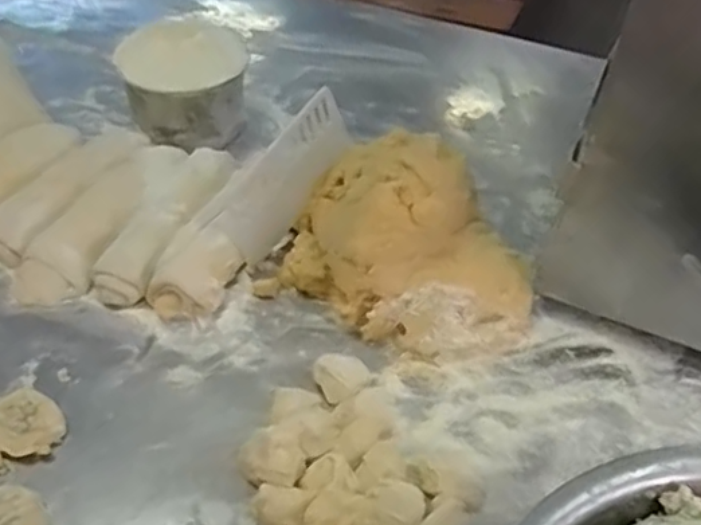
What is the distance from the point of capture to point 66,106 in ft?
3.158

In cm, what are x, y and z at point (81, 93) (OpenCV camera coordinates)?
(-37.1, -23.3, 102.8)

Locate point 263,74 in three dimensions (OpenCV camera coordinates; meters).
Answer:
(-0.123, -0.265, 1.072)

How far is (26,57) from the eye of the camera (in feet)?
3.387

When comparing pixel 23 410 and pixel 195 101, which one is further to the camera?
pixel 195 101

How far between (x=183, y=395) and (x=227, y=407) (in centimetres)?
4.3

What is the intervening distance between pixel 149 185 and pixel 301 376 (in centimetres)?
27.1

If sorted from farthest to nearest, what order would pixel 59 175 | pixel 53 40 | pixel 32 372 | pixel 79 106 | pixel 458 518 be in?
pixel 53 40 > pixel 79 106 > pixel 59 175 > pixel 32 372 > pixel 458 518

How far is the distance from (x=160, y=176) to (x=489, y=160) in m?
0.391

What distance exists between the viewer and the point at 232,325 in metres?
0.702

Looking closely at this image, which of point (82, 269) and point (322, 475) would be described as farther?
point (82, 269)

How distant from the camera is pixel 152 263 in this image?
698 millimetres

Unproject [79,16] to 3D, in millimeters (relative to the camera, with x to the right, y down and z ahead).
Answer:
(-414, -375, 1145)

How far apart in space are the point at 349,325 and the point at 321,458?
156 mm

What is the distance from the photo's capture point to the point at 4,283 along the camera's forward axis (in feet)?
2.372

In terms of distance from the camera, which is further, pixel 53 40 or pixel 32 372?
pixel 53 40

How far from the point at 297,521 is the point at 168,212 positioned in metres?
0.343

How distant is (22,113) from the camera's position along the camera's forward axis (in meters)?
0.834

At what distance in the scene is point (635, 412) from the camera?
0.664 meters

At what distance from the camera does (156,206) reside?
0.758m

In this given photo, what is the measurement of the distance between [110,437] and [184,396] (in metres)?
0.070

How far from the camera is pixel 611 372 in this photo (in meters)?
0.694

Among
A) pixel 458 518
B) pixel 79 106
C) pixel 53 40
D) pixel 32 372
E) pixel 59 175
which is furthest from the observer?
pixel 53 40
